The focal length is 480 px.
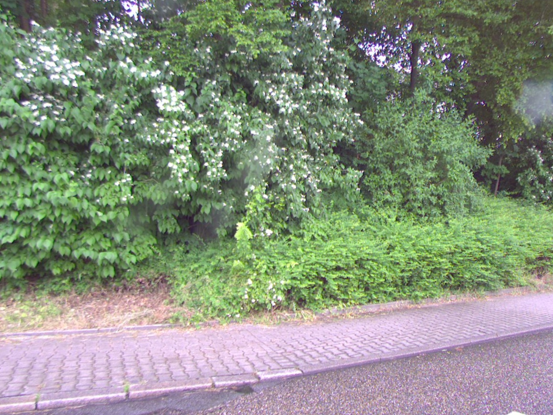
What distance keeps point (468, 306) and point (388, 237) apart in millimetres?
1741

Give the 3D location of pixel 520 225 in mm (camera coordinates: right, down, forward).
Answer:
(5488, 392, 10458)

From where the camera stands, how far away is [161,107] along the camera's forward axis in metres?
5.65

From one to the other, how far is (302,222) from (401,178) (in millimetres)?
2595

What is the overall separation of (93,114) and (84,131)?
0.55 m

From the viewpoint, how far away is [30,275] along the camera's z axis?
6975 millimetres

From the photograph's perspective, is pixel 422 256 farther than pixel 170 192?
Yes

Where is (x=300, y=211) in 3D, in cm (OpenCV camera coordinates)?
(39, 6, 759)

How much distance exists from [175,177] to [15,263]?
2.26 metres

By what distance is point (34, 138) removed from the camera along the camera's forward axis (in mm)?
6108

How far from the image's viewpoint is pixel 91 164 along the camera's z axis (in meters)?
6.51

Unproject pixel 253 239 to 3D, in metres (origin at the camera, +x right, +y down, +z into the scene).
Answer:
(-0.34, 0.48, 7.26)

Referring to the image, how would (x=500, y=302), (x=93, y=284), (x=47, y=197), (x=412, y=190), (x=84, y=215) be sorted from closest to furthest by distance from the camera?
(x=47, y=197) < (x=84, y=215) < (x=93, y=284) < (x=500, y=302) < (x=412, y=190)

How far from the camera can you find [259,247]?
23.9ft

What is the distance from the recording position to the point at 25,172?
6071 millimetres

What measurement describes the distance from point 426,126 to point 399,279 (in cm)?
322

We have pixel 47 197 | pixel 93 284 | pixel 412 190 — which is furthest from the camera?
pixel 412 190

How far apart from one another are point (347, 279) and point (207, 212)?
7.89ft

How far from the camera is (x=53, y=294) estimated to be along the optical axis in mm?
6610

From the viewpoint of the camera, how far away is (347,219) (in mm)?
7929

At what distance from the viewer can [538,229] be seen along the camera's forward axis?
10263mm

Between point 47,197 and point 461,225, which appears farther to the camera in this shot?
point 461,225
